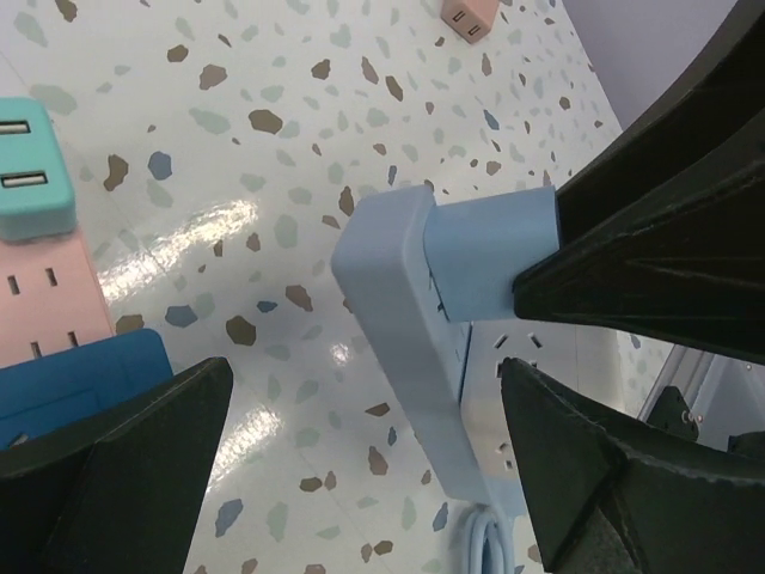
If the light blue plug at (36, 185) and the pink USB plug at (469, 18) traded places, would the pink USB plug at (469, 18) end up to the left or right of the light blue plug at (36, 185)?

left

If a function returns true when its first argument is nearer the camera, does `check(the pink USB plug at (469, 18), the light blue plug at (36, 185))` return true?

no

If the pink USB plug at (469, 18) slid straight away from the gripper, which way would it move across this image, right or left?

right

